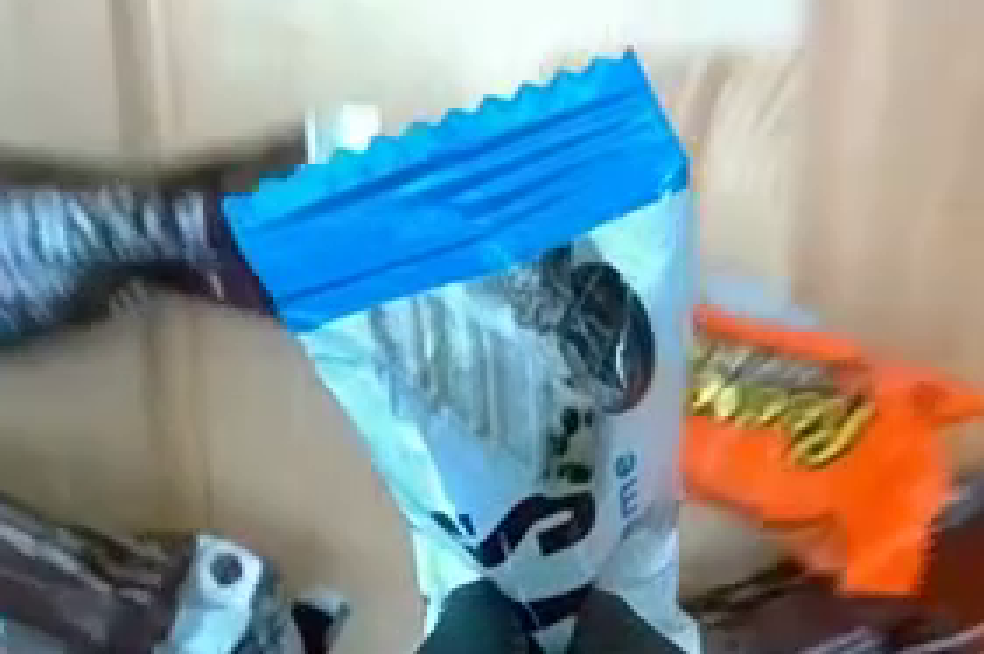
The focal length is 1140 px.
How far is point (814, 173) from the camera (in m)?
0.174
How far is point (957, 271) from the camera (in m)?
0.179
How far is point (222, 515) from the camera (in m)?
0.179
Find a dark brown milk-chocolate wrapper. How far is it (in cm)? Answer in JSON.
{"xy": [12, 239], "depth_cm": 15.4}
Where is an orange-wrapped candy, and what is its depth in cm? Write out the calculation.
Pixel: (821, 417)
Edges: (775, 530), (847, 341)
Apparent span = √((847 - 775)² + (530 - 341)²) = 202 px
Physical span ≈ 3.0 cm
Depth = focal length · physical span / apparent span = 1140 · 3.0 / 202 = 16.9 cm
